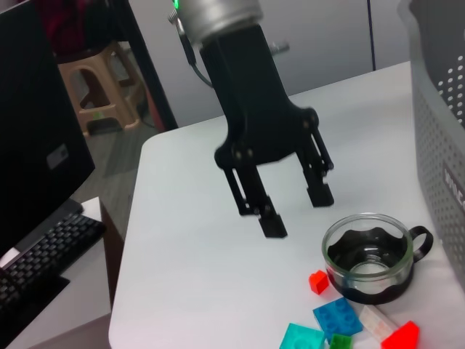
Would pulling the keyboard seen at (x=73, y=235) to the right bring it closer to the centre of the photo?
yes
To keep a napkin apart from the keyboard seen at (x=73, y=235), which side of the photo, left or right, should it be placed on?
right
